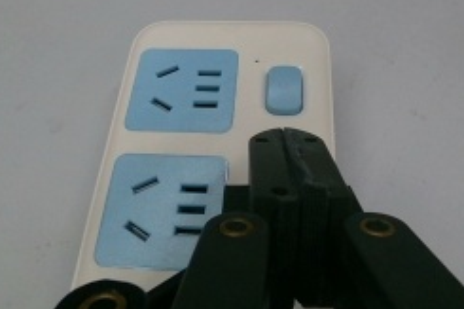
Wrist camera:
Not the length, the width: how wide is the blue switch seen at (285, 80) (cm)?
1.2 centimeters.
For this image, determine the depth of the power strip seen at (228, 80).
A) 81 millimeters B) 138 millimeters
B) 138 millimeters
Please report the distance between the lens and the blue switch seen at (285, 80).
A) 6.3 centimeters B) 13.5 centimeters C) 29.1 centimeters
B) 13.5 centimeters
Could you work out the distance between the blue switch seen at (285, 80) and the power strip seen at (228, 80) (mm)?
19 millimeters.
